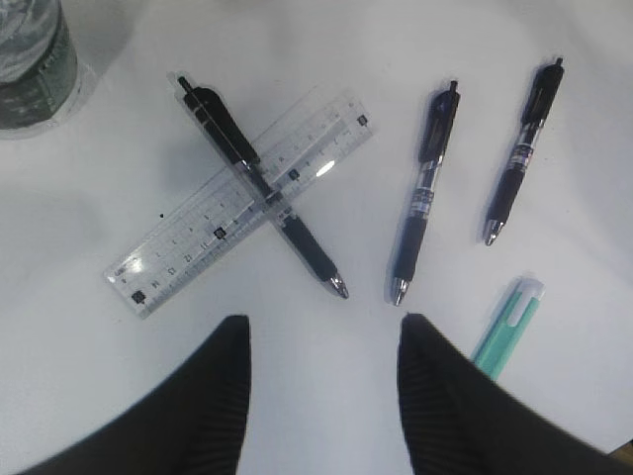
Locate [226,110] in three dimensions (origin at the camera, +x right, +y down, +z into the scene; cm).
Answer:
(-4.8, -5.9, 25.8)

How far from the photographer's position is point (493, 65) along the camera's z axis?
331 millimetres

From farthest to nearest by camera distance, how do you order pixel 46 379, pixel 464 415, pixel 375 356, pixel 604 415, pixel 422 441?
pixel 604 415 → pixel 375 356 → pixel 46 379 → pixel 422 441 → pixel 464 415

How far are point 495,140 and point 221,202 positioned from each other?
18.9 cm

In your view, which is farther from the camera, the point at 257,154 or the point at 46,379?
the point at 257,154

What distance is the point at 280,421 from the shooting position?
0.261 m

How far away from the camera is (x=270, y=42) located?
10.90 inches

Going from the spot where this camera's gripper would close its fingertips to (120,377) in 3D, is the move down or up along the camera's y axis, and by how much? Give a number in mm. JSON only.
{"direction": "down", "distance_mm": 44}

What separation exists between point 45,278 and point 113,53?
0.378ft

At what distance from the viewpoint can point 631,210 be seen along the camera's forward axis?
363 millimetres

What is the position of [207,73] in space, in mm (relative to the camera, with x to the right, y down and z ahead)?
(-59, -79, 263)

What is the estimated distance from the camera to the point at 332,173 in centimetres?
28.4

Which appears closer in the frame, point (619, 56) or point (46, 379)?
point (46, 379)

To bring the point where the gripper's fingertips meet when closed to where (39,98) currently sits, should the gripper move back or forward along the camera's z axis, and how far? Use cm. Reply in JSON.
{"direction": "forward", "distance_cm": 6.5}

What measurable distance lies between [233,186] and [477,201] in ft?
0.524

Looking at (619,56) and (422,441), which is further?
(619,56)

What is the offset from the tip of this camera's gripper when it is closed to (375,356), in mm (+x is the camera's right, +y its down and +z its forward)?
(31, 47, 162)

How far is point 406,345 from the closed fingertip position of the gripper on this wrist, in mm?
21

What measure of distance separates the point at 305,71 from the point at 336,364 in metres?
0.169

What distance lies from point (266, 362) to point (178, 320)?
0.052m

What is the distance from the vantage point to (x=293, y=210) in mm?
267

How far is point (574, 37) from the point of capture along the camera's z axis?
35.8cm

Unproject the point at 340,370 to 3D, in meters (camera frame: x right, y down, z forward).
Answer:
(0.013, 0.084, 0.275)

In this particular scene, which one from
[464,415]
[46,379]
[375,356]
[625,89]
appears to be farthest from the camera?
[625,89]

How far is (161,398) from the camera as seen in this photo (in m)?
0.081

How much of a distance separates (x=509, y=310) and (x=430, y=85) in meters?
0.151

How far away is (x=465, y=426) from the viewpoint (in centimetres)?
7.4
